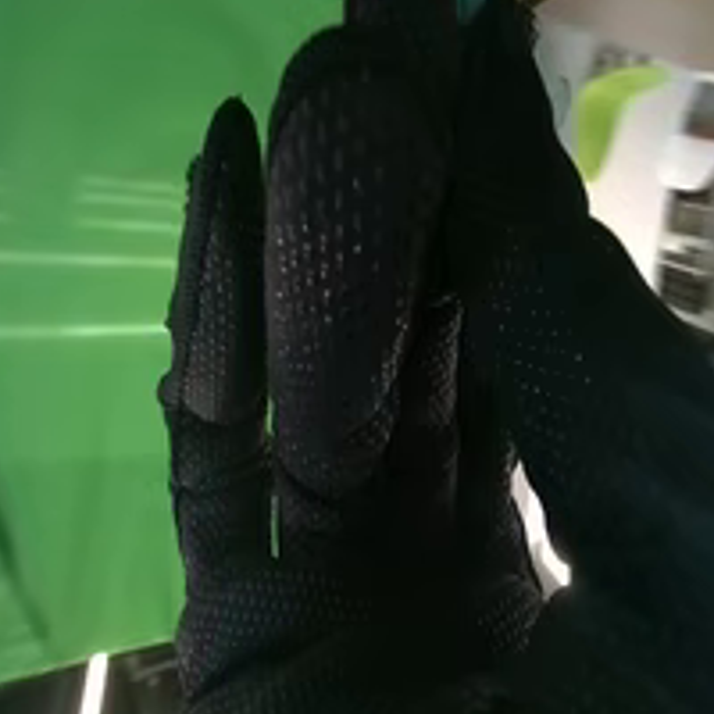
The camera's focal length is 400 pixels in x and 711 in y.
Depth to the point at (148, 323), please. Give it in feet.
Measured from the camera, the point at (148, 323) is 3.6 feet away.
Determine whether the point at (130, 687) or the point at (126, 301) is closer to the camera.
Between the point at (130, 687) and the point at (126, 301), the one more in the foreground is the point at (126, 301).
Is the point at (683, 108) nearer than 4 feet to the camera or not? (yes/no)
No
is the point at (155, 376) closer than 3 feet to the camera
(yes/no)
No
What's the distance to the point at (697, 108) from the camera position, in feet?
Seen from the camera, the point at (697, 108) lies at a depth of 7.5 feet.
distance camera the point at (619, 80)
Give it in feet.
The point at (619, 80) is at a depth of 7.7 feet.
